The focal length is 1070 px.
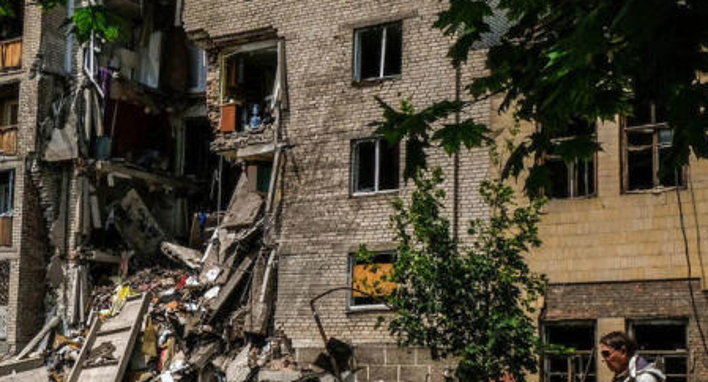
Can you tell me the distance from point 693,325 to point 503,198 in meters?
6.65

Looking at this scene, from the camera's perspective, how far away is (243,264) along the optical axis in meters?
27.6

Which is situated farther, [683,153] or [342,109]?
[342,109]

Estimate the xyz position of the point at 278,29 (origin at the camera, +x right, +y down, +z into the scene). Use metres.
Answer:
(-2.00, -4.23, 28.09)

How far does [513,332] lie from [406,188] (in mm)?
8000

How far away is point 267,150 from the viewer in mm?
27630

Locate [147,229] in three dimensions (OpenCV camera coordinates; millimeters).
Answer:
(-6511, 1215, 33185)

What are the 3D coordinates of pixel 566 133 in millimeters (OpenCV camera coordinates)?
(845, -229, 4464)

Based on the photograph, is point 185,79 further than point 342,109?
Yes

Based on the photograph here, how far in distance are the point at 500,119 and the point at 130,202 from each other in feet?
48.4

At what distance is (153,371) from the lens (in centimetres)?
2650

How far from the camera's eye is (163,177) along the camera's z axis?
33.8 metres

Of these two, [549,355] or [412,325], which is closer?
[412,325]

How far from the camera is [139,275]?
30.8 m

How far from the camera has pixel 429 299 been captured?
18.4m

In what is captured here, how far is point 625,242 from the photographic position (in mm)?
21793

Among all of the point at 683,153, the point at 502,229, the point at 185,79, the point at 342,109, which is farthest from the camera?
the point at 185,79

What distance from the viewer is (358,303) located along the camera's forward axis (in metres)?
25.7

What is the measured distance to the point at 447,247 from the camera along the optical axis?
18.4 meters

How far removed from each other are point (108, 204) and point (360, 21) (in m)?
10.7

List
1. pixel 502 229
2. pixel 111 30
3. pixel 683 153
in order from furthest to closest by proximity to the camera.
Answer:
pixel 502 229
pixel 111 30
pixel 683 153

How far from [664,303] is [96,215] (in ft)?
56.9

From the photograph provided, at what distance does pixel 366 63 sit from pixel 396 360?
295 inches
